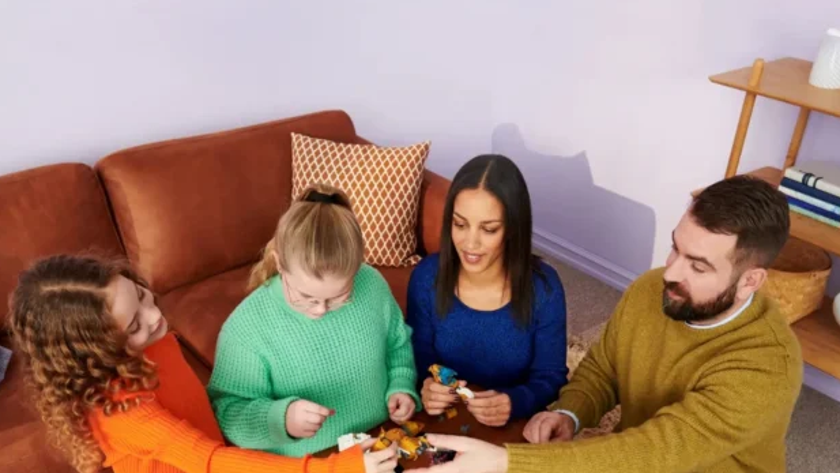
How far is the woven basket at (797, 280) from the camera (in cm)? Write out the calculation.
Edge pixels: (828, 253), (785, 318)
Actual size ≈ 26.5 cm
Apparent size = √((828 - 785)² + (318 - 253)²) = 78 px
Focal length ≈ 780 px
Depth = focal length · actual size / apparent size = 780 · 26.5 / 78 = 265.0 cm
